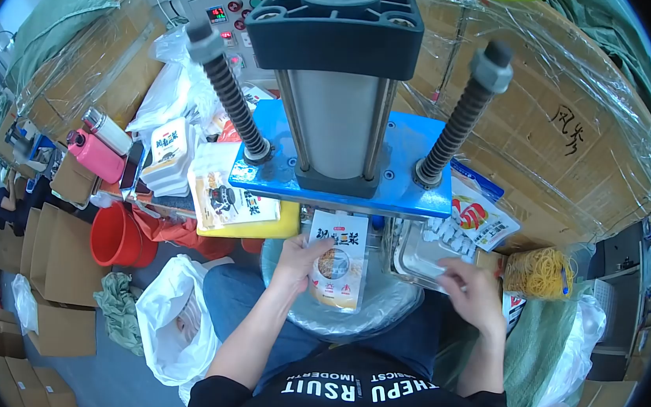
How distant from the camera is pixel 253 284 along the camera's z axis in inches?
20.17

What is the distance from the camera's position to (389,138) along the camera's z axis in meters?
0.251

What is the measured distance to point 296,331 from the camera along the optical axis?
1.555ft

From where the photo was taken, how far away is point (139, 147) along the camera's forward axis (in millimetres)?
567

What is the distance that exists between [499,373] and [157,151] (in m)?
0.823

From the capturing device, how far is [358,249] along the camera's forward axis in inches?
14.96

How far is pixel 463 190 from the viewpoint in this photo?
32.8 centimetres

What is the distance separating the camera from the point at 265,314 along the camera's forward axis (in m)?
0.316

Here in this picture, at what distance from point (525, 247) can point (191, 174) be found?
0.627 metres

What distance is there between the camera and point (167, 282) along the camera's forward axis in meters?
0.654

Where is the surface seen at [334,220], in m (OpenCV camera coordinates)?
(0.014, 0.027, 0.399)

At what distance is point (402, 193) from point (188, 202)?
466 mm

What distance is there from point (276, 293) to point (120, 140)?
0.664 meters

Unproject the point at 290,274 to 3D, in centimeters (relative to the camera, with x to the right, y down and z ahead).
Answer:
(-5.1, 10.3, 33.9)

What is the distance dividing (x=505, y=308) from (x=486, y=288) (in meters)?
0.177

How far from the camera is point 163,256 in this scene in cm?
117.1

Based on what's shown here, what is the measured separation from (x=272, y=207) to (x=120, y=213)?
40.99 inches

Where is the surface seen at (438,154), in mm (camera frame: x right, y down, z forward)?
(97, -42, 189)
